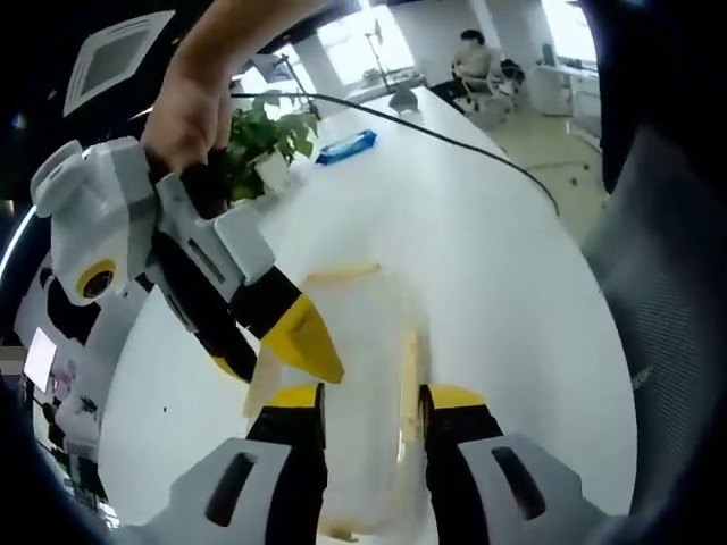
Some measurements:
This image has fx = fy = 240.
Input: how far is the potted plant located at (273, 131) from the white table located at (489, 262) in real life
[A] 35.9 centimeters
[B] 54.5 centimeters
Output: B
Input: camera to the blue pack located at (350, 140) distance pls
[A] 135.0 centimeters
[B] 62.5 centimeters
Output: B
Input: How far from the camera would you say the potted plant located at (273, 131) is?
[A] 161.0 centimeters
[B] 47.2 centimeters
[C] 87.2 centimeters
[D] 297.2 centimeters
Output: B
